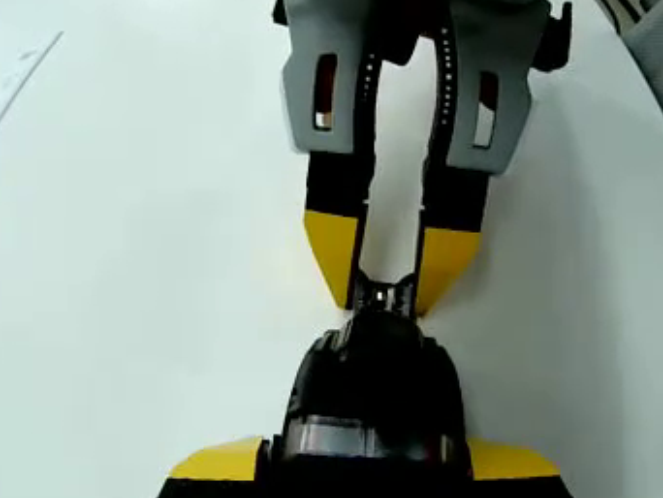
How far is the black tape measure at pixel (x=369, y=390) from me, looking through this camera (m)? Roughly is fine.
I'd say 0.09 metres.

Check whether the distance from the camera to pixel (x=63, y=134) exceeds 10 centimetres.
Yes.

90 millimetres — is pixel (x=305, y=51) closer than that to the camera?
No.

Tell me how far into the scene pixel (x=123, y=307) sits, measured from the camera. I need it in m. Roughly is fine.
Roughly 0.20 metres from the viewpoint.

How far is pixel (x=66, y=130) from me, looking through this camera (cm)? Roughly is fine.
About 27 centimetres.

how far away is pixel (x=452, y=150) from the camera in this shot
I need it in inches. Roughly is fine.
I'd say 5 inches.

